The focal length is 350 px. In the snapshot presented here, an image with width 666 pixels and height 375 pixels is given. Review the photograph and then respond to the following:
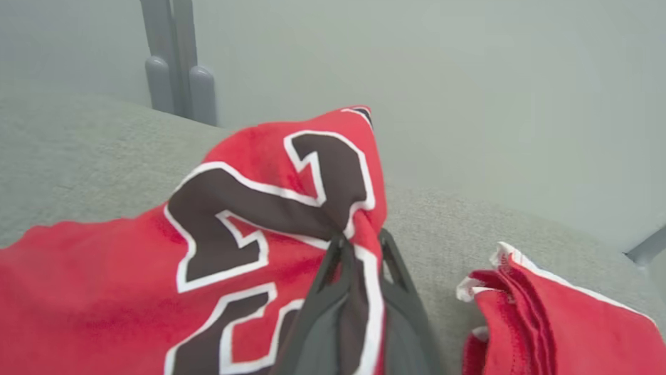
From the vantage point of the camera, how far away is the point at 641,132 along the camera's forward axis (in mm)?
532

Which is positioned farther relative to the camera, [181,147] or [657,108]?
[657,108]

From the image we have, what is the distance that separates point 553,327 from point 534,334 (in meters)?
0.01

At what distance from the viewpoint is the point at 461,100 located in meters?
0.54

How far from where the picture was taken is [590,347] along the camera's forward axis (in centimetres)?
16.7

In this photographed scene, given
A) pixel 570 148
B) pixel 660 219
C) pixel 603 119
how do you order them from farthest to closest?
1. pixel 660 219
2. pixel 570 148
3. pixel 603 119

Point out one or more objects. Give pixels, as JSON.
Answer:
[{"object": "garment", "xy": [107, 312]}]

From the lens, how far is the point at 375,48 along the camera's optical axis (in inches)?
20.19

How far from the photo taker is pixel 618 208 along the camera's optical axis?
2.103ft

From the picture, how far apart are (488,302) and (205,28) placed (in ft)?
1.78

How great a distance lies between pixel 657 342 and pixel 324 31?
0.49 metres

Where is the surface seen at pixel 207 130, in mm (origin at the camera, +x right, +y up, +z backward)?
(-107, 48, -309)

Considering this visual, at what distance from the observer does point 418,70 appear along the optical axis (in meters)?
0.52

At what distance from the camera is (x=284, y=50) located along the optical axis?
53.8cm

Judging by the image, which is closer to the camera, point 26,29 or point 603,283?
point 603,283

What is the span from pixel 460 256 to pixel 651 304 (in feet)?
0.59

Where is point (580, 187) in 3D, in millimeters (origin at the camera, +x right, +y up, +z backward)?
(451, 0, -620)

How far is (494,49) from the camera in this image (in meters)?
0.49
